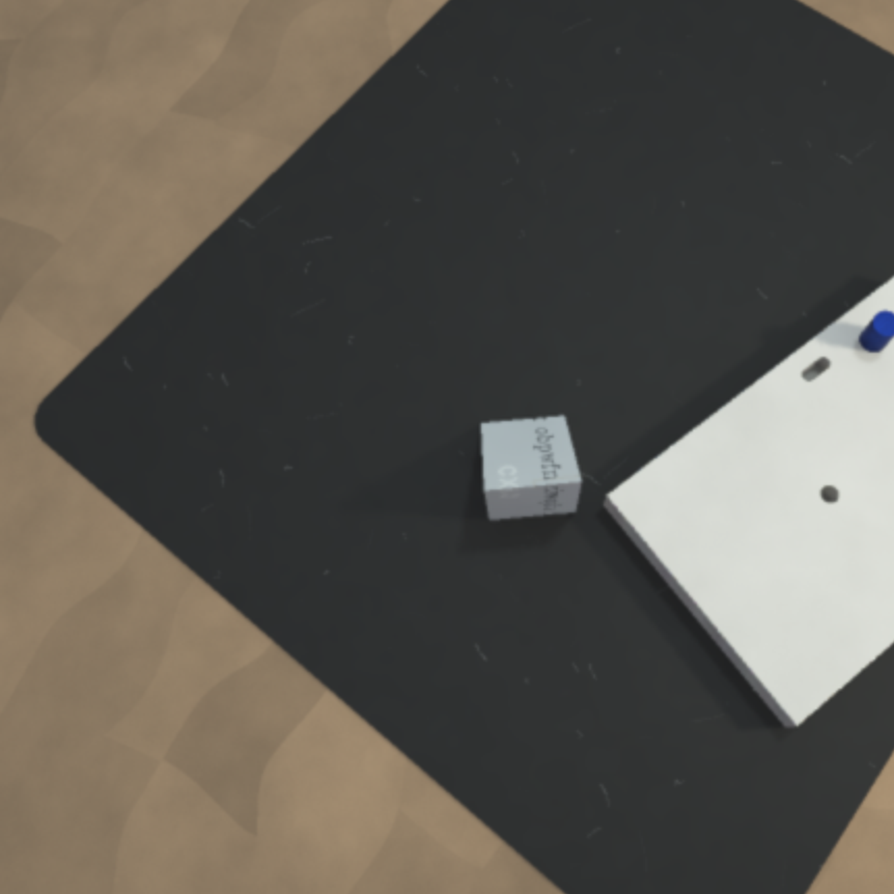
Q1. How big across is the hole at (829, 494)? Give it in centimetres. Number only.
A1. 0.9

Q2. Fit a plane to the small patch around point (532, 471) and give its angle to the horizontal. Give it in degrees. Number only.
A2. 47

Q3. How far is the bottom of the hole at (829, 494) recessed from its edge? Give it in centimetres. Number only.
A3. 1.4

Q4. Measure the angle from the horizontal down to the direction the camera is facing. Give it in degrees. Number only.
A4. 71

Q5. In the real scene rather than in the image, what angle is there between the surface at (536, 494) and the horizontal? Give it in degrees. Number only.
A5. 89

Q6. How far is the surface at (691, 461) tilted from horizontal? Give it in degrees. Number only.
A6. 0

